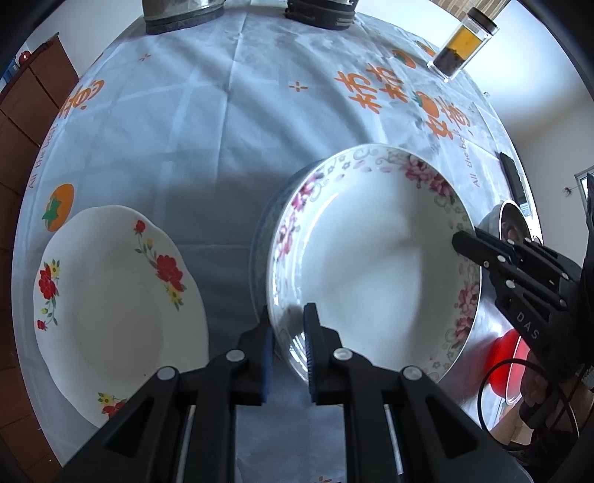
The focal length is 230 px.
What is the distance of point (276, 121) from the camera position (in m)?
0.19

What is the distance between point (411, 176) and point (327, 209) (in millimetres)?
72

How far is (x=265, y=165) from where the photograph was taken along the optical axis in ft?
0.58

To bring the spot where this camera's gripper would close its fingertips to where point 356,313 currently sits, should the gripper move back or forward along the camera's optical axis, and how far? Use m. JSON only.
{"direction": "forward", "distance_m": 0.022}

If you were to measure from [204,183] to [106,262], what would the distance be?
10.5cm

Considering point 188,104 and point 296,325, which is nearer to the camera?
point 296,325

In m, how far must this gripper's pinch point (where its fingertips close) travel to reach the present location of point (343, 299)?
0.04

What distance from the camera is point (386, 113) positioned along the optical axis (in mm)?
217

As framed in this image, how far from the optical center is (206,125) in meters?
0.18

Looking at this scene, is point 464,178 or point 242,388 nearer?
point 242,388

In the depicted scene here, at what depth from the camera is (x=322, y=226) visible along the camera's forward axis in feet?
0.48

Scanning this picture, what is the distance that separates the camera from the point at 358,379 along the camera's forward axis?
63 millimetres

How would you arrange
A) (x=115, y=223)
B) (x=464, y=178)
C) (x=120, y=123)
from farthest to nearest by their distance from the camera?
(x=464, y=178), (x=120, y=123), (x=115, y=223)

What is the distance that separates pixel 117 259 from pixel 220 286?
87 millimetres

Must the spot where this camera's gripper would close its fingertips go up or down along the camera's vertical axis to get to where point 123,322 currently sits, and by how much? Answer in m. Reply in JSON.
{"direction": "down", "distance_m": 0.018}

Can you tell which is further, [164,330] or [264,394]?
[164,330]

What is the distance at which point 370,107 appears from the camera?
0.21m

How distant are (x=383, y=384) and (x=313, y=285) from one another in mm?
85

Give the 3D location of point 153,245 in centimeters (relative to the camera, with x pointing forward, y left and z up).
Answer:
(12.8, 8.9, 0.5)

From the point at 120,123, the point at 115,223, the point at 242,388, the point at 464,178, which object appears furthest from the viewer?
the point at 464,178

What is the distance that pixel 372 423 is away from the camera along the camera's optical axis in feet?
0.15

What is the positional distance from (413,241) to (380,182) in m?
0.06

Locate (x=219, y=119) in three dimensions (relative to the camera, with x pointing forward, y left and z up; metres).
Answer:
(0.179, 0.066, 0.126)

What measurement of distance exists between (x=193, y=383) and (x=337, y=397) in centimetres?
5.0

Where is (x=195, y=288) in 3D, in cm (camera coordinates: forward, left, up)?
(12.2, 5.5, -2.0)

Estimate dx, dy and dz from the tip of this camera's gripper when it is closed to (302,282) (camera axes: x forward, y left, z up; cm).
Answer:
(1.0, -0.8, 1.7)

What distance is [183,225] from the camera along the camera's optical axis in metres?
0.16
